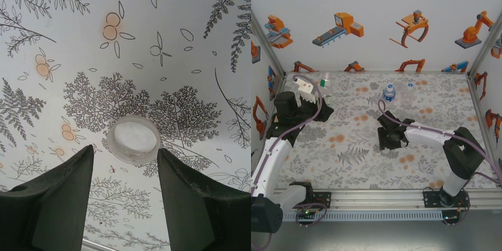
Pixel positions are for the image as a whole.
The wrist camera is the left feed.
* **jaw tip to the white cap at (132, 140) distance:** 2.4 centimetres
